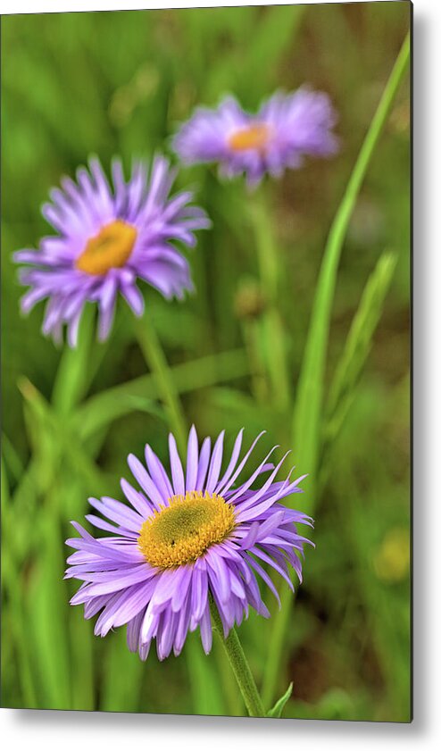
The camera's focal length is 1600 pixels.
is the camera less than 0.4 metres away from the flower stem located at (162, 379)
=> yes
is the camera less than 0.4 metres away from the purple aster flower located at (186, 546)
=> yes
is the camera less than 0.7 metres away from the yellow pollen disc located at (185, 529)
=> yes
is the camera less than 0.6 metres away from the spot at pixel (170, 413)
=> yes
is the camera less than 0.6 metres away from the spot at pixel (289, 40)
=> yes
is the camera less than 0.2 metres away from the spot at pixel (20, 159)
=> no
